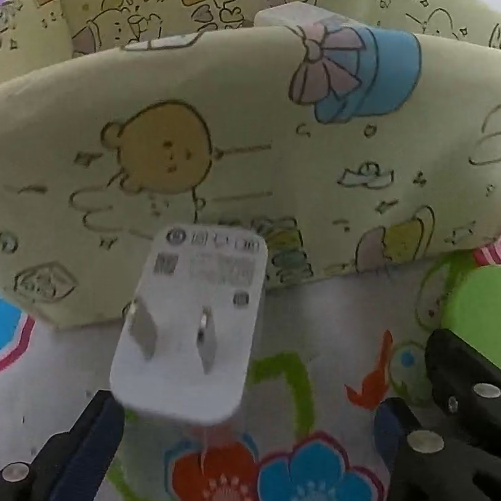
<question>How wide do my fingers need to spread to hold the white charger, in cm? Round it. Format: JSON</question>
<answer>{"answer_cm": 3}</answer>
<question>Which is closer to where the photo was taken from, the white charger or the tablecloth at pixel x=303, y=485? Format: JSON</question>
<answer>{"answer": "white charger"}</answer>
